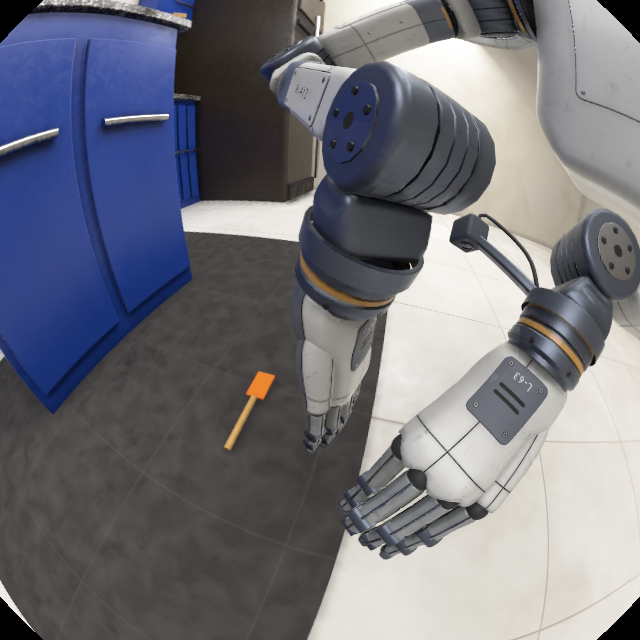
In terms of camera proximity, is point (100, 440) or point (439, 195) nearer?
point (439, 195)

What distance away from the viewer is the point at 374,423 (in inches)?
16.37

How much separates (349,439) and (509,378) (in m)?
0.323

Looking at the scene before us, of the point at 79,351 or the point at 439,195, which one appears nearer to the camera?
the point at 439,195

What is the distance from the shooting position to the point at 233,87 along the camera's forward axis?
47.11 inches

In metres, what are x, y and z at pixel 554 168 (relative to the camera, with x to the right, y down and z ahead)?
(2.166, -1.399, 1.327)

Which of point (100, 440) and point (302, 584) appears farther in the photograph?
point (100, 440)

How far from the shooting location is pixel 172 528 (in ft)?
0.758

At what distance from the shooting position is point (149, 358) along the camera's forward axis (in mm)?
482

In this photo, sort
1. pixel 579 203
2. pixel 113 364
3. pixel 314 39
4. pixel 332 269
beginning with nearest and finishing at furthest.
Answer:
pixel 332 269, pixel 314 39, pixel 113 364, pixel 579 203

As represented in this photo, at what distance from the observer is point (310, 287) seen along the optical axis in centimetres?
12.4

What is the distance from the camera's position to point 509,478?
8.9 centimetres

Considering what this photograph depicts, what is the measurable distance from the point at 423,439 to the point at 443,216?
2.186m

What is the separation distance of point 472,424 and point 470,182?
0.376 ft

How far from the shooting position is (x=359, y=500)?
150 millimetres

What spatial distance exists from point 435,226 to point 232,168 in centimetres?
152.0

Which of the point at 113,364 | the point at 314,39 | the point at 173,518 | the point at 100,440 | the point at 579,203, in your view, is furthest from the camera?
the point at 579,203

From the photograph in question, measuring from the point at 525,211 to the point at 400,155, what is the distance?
8.841 feet

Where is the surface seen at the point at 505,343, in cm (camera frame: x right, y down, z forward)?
(11.6, 1.5, 12.9)

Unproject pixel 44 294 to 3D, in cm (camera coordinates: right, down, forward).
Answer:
(-52.3, -4.8, 27.7)

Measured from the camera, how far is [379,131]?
0.203 feet

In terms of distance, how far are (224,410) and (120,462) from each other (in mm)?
223

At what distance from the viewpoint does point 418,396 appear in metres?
0.463
